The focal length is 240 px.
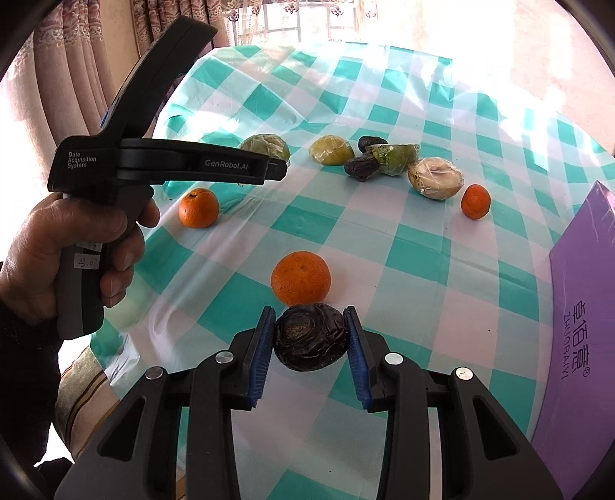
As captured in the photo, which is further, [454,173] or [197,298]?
[454,173]

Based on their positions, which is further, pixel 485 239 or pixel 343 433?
pixel 485 239

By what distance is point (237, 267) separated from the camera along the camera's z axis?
0.652 feet

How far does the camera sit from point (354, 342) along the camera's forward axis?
87mm

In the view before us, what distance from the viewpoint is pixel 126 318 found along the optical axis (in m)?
0.168

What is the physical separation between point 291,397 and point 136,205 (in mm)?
153

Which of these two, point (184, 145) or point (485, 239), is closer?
point (184, 145)

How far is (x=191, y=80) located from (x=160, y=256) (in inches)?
12.01

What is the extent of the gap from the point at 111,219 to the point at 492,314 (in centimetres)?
26.9

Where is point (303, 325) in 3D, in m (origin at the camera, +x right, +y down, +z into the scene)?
(-0.003, 0.032, 0.104)

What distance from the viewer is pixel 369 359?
7.4 cm

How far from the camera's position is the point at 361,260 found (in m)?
0.194

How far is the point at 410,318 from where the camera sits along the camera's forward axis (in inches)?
6.20

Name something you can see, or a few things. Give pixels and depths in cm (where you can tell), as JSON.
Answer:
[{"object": "dark wrinkled fruit", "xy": [309, 337], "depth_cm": 9.9}, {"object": "orange", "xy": [301, 277], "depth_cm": 15.0}, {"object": "wrapped pale fruit", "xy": [435, 179], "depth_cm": 21.6}, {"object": "purple box", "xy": [580, 339]}]

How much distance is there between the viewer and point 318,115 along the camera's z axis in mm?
407

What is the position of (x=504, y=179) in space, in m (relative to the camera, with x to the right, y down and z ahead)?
(0.313, -0.121, 0.270)

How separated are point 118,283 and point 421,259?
0.233m

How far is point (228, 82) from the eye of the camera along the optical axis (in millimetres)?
309
